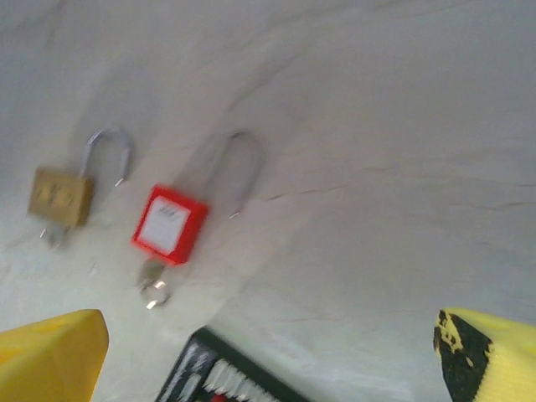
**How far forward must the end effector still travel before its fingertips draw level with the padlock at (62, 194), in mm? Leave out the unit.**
161

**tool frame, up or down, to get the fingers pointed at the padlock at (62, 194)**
down

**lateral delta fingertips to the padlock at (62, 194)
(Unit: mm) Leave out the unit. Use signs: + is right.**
-158

